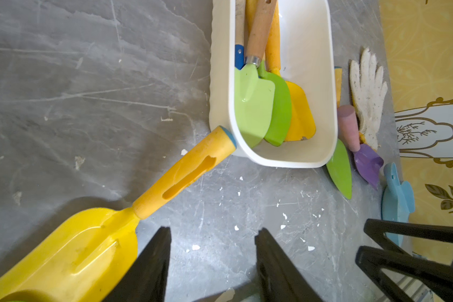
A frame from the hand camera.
1. In the wrist view, how should the gripper be shifted to sit in line with the storage box seen at (309, 36)? (Unit: cm)
14.8cm right and 9.2cm up
2. I need to center on the scoop-bladed shovel seen at (151, 202). Shift left or right?
left
3. What forward distance along the approach axis separates the fingertips from the scoop-bladed shovel seen at (151, 202)? (Unit: cm)
approx. 4.9cm
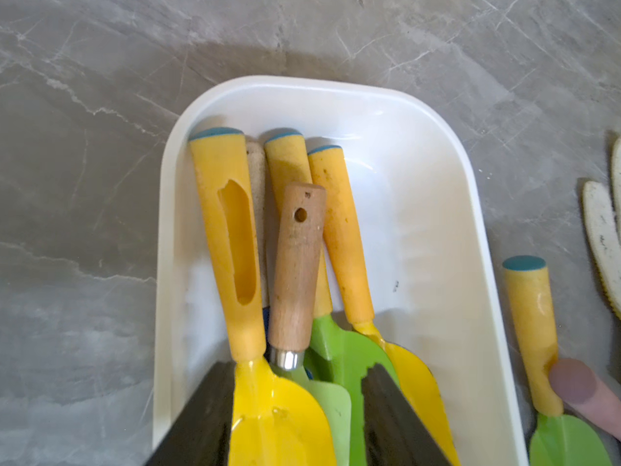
4. In the wrist view, how should the gripper be shifted to sit in line with the yellow shovel seen at (278, 431)? (Unit: cm)
0.6cm left and 8.3cm down
5. I need to center on the white storage box seen at (420, 226). Shift left or right?
right
6. What forward distance along the approach axis separates the fingertips from the white storage box seen at (420, 226)? (Unit: cm)
approx. 11.9cm
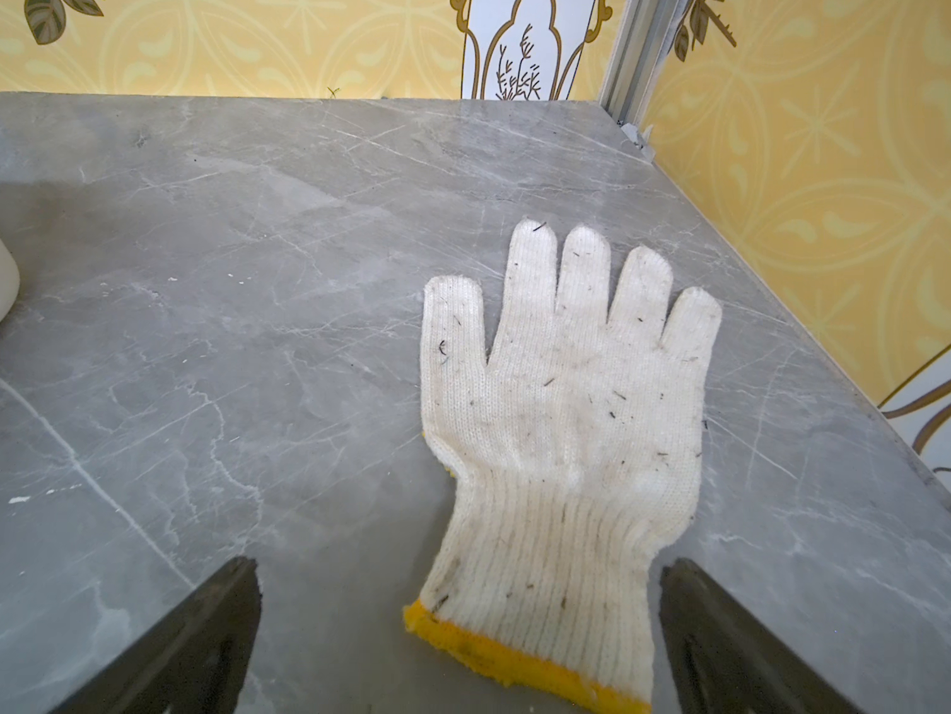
7. I need to center on the knit glove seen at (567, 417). Shift left or right?
right
8. What forward distance along the approach axis separates the fingertips from the knit glove? (Unit: cm)
approx. 9.2cm
